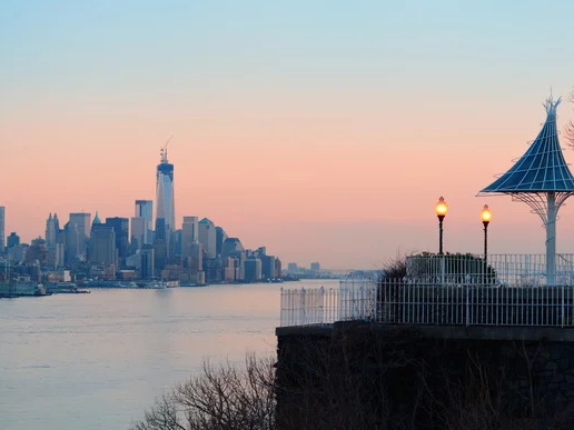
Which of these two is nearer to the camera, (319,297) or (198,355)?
(319,297)

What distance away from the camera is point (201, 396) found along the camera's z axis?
19.8m

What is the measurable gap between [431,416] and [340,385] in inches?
116

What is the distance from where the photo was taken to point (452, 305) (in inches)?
797

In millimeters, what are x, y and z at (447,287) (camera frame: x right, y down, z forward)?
(3205, 1442, 20681)

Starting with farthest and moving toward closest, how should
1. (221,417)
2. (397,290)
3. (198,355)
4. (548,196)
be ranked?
(198,355) > (548,196) > (397,290) > (221,417)

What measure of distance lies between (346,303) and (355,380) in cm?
348

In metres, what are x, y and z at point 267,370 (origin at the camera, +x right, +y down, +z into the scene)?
(-0.41, 3.29, 21.94)

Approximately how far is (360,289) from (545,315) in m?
3.80

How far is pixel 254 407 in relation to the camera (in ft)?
58.3

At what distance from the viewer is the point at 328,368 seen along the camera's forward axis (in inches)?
711

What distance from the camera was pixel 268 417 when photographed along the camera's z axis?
17950 mm

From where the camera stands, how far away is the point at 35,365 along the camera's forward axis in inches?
2930

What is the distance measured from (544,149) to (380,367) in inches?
354

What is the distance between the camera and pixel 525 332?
62.8 ft

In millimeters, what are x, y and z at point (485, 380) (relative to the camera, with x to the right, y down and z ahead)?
(3625, 3026, 18925)

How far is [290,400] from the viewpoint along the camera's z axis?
1848 cm

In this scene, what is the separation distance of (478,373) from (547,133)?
8733 mm

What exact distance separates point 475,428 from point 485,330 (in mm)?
6390

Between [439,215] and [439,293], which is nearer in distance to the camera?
[439,293]

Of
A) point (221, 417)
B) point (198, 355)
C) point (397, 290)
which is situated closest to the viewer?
point (221, 417)

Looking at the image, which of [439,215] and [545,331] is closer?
[545,331]

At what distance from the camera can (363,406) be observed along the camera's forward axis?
16.7 meters
